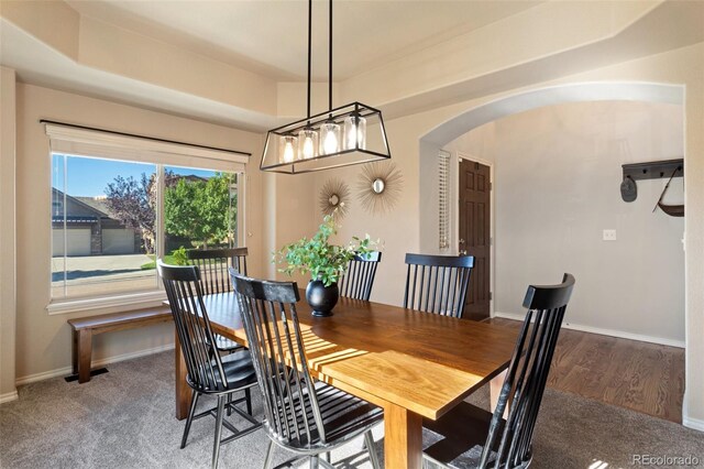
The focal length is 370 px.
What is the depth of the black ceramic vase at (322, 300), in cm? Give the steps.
Endpoints: (320, 280), (320, 317)
Physical size ≈ 20.6 cm
Size in the image = 317 − 280 = 37 px
Depth = focal length × physical size / size in the image = 370 × 20.6 / 37 = 206.0 cm
